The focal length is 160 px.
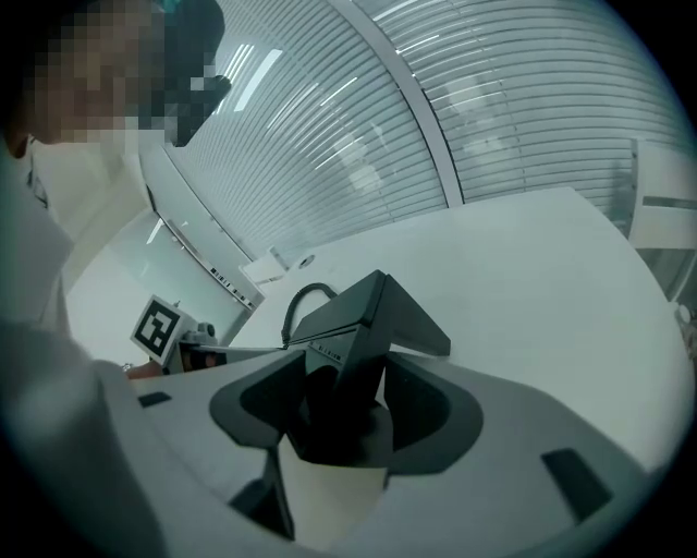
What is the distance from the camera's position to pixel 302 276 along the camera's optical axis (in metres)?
0.48

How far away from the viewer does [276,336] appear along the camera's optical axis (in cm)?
33.0

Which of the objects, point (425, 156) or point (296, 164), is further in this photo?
point (296, 164)

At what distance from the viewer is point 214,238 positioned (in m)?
1.00

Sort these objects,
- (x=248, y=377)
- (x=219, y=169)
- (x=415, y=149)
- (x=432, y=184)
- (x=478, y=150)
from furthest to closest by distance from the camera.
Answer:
(x=219, y=169) → (x=432, y=184) → (x=415, y=149) → (x=478, y=150) → (x=248, y=377)

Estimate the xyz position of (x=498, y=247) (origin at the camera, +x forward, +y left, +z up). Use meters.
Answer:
(0.199, -0.229, 0.042)

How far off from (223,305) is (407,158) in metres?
3.27

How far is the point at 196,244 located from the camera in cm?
131.5

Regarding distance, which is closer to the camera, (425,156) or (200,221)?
(425,156)

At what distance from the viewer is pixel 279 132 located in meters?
0.36

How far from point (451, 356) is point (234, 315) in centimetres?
336.9

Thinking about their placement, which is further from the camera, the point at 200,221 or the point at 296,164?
the point at 200,221

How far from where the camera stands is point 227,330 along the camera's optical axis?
2.50m

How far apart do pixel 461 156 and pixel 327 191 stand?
0.36 metres

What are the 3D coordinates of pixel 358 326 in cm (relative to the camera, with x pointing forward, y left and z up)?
(9.7, -0.6, -3.1)

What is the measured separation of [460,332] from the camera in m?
0.16

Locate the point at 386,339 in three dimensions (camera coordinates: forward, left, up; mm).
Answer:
(103, -25, -42)

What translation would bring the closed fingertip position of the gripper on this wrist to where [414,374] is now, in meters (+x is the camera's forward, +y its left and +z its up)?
(-0.034, -0.040, 0.003)

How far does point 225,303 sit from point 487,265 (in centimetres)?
335.3

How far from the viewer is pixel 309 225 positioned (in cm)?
59.3

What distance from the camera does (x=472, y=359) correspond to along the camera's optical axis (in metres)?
0.13

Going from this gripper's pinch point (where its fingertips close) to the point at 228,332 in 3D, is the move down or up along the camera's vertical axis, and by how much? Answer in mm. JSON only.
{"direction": "down", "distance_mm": 993}

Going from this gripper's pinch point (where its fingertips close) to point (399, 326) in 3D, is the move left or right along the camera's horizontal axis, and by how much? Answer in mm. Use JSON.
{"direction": "right", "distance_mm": 42}

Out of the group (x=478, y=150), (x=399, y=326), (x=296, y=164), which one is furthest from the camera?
(x=296, y=164)

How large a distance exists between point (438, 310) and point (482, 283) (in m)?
0.07

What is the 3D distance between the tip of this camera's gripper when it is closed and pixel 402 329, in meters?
0.05
